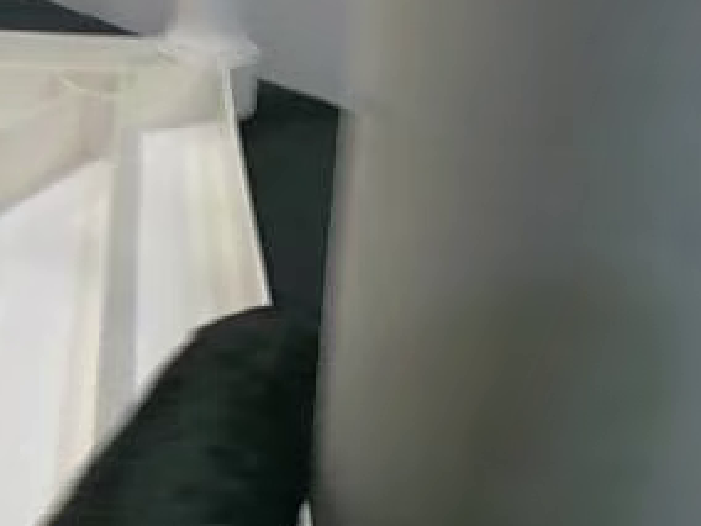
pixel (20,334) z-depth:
31.8 cm
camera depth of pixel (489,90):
5.3 cm
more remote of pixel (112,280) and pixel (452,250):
pixel (112,280)
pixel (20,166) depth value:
42.0 cm
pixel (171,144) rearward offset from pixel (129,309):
11.7 cm
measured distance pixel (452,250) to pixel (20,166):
39.2 cm
